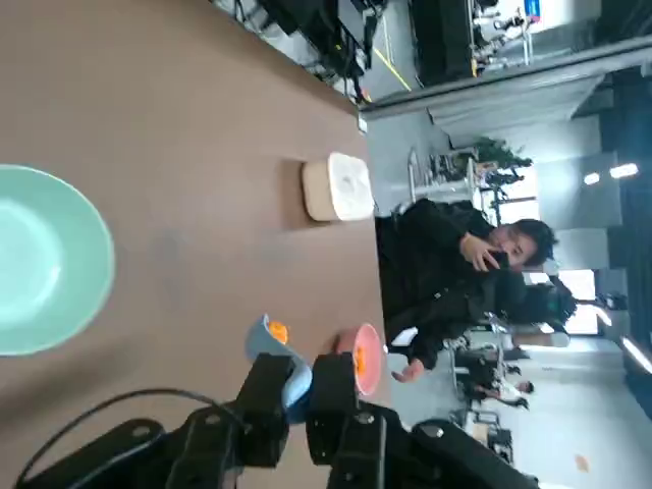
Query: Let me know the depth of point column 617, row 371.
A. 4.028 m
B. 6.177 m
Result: B
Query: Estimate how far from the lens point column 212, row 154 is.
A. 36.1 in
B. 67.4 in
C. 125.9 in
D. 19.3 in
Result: D
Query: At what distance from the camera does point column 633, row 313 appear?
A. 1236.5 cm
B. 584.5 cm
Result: B
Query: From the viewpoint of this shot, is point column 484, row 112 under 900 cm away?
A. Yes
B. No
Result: A
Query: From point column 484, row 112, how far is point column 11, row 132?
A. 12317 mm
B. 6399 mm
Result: B
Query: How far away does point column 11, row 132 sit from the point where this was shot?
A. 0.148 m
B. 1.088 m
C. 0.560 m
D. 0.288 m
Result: D
